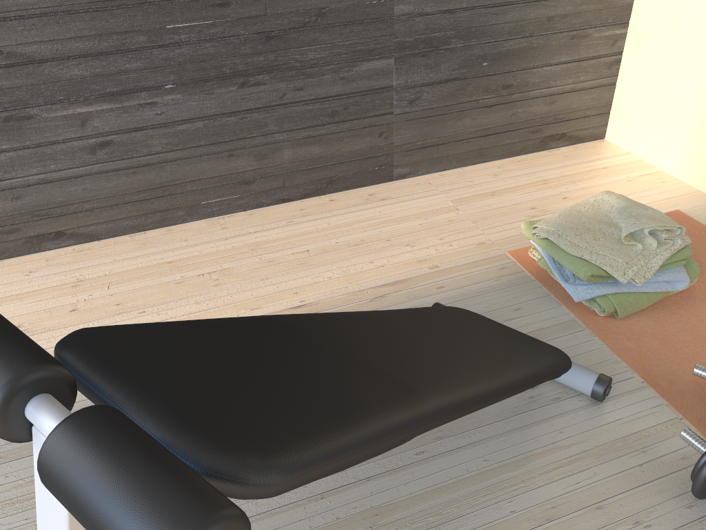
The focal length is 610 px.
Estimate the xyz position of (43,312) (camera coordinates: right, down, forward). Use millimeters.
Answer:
(-935, 145, 1848)

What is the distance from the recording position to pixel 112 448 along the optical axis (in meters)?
0.48

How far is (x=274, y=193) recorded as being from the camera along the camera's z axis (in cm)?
233

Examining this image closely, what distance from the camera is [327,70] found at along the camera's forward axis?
2147 millimetres

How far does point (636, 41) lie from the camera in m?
2.47

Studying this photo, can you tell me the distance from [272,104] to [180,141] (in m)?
0.34

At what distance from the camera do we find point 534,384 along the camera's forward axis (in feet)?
3.86

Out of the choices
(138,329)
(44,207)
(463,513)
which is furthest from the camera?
(44,207)

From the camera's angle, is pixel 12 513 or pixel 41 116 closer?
pixel 12 513

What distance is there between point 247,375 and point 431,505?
0.71m

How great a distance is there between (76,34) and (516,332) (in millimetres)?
1525

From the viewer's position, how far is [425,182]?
247 cm

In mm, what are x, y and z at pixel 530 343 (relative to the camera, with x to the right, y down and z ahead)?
(414, 182, 1425)

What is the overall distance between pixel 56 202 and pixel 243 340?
151 centimetres

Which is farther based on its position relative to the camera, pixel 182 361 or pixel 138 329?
pixel 138 329

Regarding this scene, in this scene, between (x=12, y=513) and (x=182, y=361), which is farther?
(x=12, y=513)

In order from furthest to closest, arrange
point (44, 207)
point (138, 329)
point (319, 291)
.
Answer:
point (44, 207), point (319, 291), point (138, 329)

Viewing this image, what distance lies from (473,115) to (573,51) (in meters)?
0.48

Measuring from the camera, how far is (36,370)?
56 centimetres

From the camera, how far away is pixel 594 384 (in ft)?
4.77

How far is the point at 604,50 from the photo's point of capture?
251 cm

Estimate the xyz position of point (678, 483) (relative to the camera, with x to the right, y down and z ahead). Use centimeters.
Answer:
(69, 46, 129)

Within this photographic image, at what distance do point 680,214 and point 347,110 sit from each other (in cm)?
126
